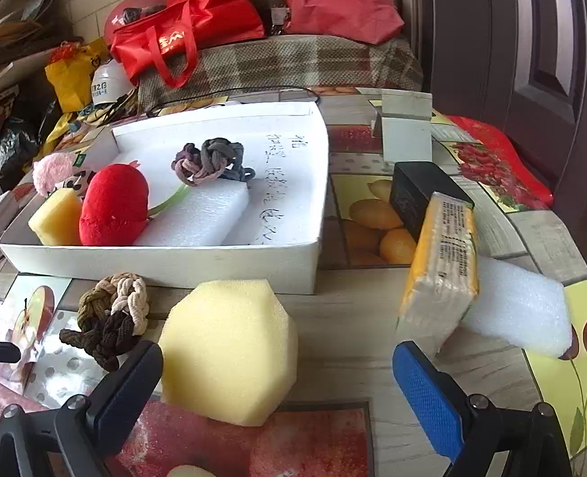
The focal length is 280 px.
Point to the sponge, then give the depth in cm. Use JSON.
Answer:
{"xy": [232, 349], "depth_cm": 10.2}

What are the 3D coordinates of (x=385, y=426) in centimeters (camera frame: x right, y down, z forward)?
(4.3, 8.2, 9.8)

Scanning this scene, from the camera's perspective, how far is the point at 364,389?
113mm

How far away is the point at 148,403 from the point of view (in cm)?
10.8

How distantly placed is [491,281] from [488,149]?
262 millimetres

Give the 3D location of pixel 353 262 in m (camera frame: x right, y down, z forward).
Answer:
(0.038, 0.015, 0.175)

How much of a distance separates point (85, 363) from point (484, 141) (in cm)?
74.8

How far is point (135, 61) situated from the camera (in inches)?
20.48

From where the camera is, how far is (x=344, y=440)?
0.312ft

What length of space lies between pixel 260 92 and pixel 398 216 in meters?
0.442

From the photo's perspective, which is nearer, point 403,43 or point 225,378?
point 225,378

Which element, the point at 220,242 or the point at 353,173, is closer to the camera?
the point at 220,242

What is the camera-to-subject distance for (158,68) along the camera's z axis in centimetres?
53.4

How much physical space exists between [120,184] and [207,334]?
118mm

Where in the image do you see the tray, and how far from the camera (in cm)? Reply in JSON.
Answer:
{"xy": [200, 264], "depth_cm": 14.1}

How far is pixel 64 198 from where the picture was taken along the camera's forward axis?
15.2cm

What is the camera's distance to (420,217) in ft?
0.576

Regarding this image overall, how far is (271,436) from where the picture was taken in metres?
0.098

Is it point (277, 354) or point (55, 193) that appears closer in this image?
point (277, 354)
